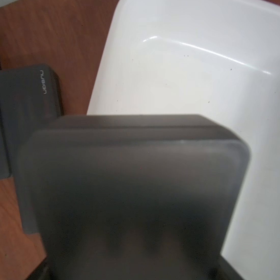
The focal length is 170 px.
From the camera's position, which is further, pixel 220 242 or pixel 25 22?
pixel 25 22

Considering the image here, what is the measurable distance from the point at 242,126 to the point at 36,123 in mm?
277

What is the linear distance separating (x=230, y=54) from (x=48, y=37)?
0.823 ft

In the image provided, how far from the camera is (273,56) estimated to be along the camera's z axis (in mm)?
240

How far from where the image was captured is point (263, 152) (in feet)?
0.81

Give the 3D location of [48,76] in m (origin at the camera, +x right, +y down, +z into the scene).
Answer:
(-0.116, -0.075, 0.215)

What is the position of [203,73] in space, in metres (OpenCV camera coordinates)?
(0.086, -0.085, 0.240)

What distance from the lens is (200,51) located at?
24.0cm

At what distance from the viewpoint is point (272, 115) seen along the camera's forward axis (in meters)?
0.24

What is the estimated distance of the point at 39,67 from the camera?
0.21m

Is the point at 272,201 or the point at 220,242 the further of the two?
the point at 272,201

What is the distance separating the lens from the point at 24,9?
237 millimetres

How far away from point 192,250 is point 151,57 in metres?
0.23

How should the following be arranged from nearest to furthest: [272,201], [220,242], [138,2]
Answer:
[220,242], [138,2], [272,201]

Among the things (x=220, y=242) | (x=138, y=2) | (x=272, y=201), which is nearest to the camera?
(x=220, y=242)

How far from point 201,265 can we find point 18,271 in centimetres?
30.1

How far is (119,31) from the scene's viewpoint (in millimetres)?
178

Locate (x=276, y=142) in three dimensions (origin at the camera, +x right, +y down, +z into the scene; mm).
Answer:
(190, 4, 244)

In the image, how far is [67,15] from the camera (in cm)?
23.9

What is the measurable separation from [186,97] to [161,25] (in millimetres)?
94

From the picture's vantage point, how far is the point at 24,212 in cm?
21.8

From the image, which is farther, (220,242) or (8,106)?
(8,106)

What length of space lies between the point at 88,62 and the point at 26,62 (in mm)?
87
